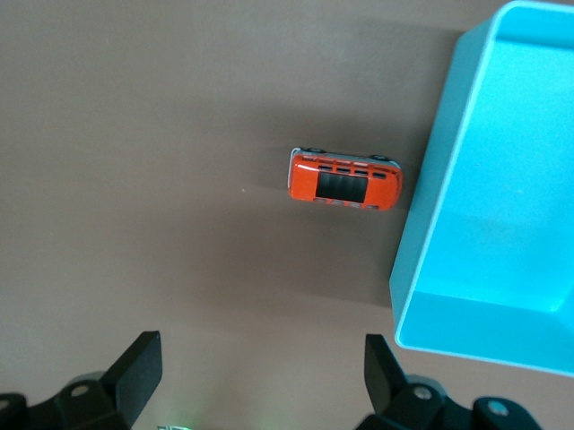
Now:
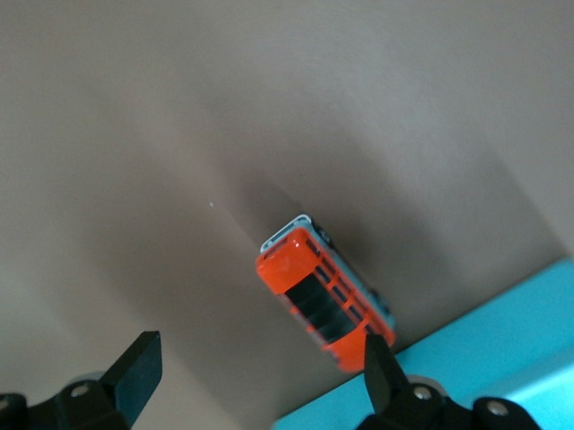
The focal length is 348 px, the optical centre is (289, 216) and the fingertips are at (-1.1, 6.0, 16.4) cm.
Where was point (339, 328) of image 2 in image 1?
[359, 188]
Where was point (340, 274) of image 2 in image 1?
[336, 160]
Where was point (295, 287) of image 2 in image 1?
[317, 187]
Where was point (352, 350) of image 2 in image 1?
[377, 194]
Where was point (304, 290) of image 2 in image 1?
[322, 185]
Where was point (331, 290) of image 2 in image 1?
[336, 171]
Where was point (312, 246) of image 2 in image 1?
[308, 159]
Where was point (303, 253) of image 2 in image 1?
[306, 166]
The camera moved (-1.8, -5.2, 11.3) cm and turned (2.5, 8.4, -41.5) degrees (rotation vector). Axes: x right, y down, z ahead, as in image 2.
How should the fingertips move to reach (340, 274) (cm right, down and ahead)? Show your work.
Same point in image 1: (336, 160)
Lens distortion: small
With the camera's turn undone = (336, 160) rotated by (-2.5, -8.4, 41.5) degrees = (308, 202)
Parallax in y = 202 - 274 = -72 px
Pixels from centre = 202 - 216 = -14 px
Depth = (focal length * move down - pixels from centre * move ahead) / parallax = (348 * (-5.2) - (-14) * 11.3) / (-72) = (-1809.6 - (-158.2)) / (-72) = -1651.4 / (-72) = 22.9 cm
Right of the camera = (x - centre x) * depth / focal length = (340 - 289) * 22.9 / 348 = 3.4 cm
Down from the camera = (y - centre y) * depth / focal length = (274 - 216) * 22.9 / 348 = 3.8 cm
From the fingertips = (right, down, depth) - fingertips = (3.4, 3.8, 22.9) - (-1.1, 6.0, 16.4) = (4.5, -2.2, 6.5) cm
Is that point where the fingertips would close? no
